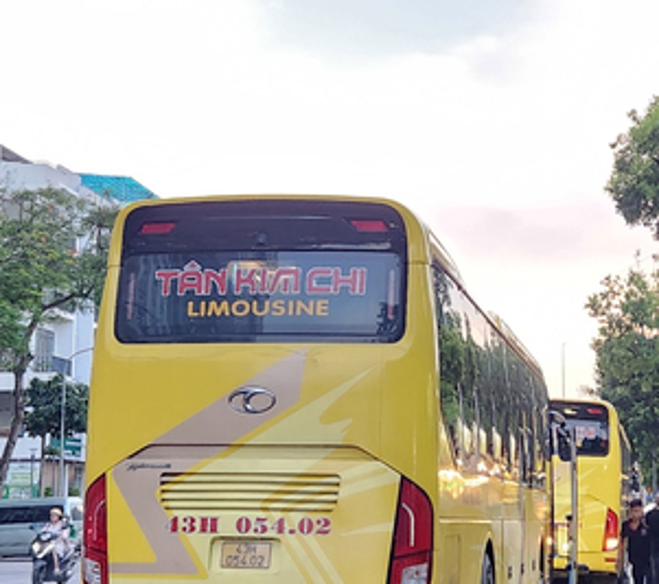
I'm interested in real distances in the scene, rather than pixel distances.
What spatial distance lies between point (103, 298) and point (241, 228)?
1.07m

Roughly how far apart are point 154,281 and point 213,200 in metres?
0.67

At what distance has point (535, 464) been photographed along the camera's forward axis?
17431 mm

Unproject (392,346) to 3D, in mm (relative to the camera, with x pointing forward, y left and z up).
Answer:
(9894, -405, -348)

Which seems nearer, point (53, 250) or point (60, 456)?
point (53, 250)

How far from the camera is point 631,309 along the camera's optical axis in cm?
5792

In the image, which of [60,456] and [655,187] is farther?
[60,456]

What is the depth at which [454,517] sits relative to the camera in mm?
10614

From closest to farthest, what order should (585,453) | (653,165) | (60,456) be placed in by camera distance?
(585,453)
(653,165)
(60,456)

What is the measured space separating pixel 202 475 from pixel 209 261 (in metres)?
1.44

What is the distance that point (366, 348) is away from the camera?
32.4 ft

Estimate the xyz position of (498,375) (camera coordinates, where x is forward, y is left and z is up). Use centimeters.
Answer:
(1408, -153, -75)

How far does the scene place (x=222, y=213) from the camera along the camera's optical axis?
34.2 ft

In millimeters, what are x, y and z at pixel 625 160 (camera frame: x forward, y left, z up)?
(38030, -7278, 3235)

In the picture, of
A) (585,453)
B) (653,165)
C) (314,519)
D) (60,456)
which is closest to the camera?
(314,519)

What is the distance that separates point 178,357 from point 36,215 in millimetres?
35796

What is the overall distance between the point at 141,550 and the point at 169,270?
185 cm

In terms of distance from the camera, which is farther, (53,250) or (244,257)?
(53,250)

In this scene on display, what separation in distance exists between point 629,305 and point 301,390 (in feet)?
163

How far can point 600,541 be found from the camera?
26.6 meters

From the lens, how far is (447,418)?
10531mm

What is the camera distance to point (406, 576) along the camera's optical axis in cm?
975

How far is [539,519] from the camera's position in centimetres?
1812
